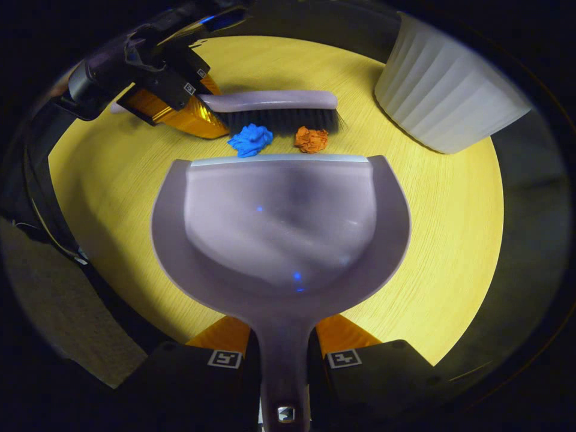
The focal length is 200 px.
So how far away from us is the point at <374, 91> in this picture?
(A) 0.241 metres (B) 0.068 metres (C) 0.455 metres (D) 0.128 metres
(A)
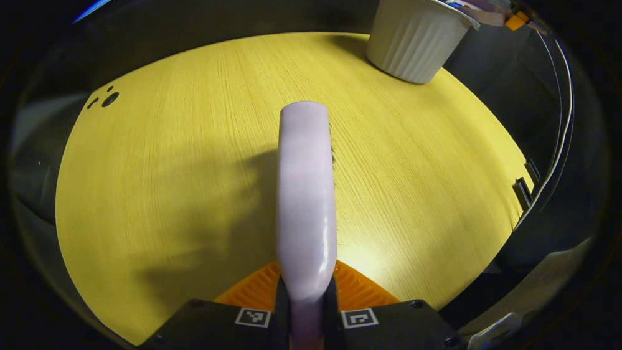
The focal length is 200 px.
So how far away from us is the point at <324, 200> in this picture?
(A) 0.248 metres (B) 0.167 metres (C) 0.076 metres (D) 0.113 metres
(D)
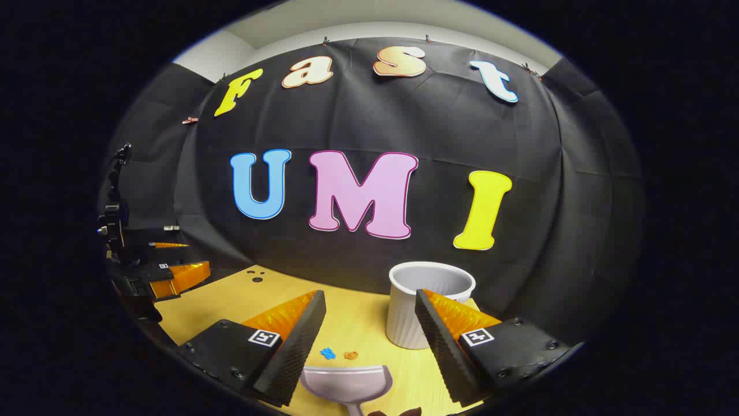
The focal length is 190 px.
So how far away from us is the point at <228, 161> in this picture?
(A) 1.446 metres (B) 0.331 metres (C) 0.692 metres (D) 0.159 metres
(C)
